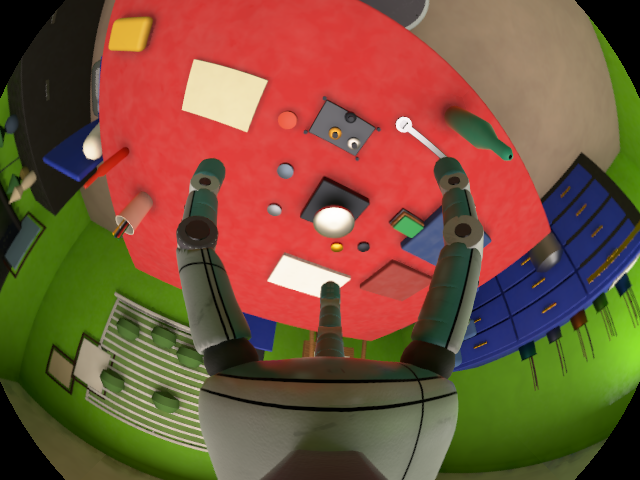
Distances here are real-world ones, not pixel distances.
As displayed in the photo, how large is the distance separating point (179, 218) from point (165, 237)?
0.625 feet

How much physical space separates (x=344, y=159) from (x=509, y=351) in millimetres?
2298

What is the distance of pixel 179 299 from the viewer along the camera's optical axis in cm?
209.4

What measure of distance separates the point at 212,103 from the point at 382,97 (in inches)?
15.51

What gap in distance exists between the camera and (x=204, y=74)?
12.82 inches

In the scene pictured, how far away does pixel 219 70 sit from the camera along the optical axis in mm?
324

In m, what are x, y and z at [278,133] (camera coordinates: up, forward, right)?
(0.256, 0.457, -0.100)

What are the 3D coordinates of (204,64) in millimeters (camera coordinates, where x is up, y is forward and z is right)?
(396, 307, -261)

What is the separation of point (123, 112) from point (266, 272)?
841mm

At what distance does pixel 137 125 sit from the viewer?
0.40 meters

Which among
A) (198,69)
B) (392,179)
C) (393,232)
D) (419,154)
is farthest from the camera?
(393,232)

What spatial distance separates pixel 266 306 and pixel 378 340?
2.68 m

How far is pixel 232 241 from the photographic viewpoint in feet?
2.48

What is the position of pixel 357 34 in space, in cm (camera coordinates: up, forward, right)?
(41.3, 27.5, 7.5)

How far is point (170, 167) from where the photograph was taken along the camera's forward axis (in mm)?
517

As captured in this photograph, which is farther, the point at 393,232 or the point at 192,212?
the point at 393,232

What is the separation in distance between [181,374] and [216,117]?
2410mm

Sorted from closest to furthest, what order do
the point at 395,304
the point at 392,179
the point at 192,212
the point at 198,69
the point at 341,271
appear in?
the point at 192,212
the point at 198,69
the point at 392,179
the point at 341,271
the point at 395,304

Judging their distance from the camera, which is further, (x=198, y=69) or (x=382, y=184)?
(x=382, y=184)

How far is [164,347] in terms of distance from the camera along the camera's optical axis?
1.62 meters

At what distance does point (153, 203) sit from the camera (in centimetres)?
62.3

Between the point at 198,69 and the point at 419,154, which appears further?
the point at 419,154

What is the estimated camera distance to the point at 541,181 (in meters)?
1.11
